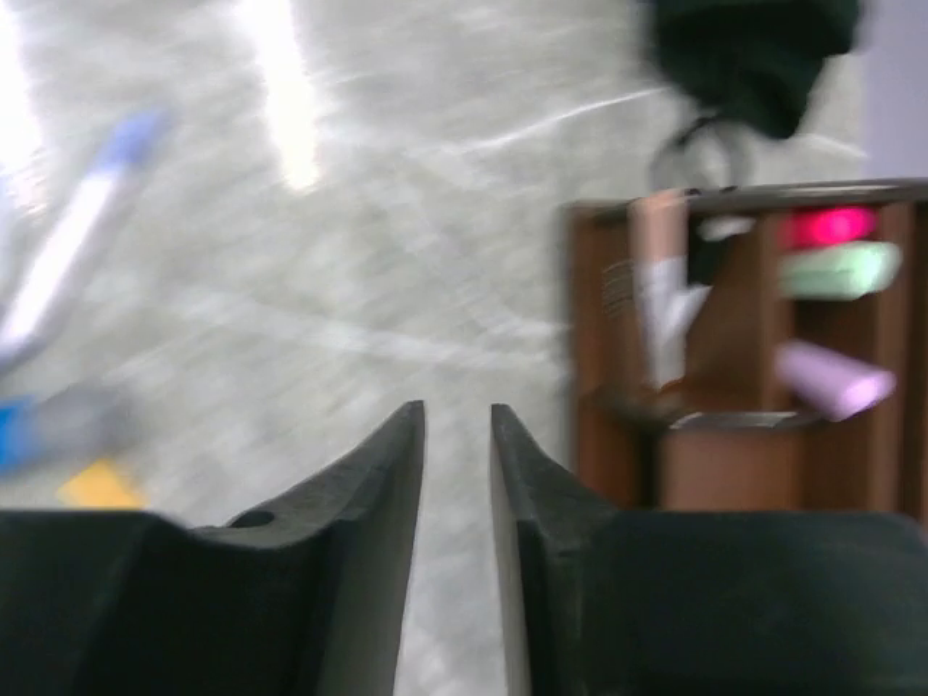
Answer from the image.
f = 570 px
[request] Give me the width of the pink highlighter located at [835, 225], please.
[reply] around 15 mm
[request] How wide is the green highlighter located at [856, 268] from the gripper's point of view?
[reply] around 24 mm
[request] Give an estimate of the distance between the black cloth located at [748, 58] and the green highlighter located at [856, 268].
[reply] around 177 mm
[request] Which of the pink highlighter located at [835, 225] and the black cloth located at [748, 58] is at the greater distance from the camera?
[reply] the black cloth
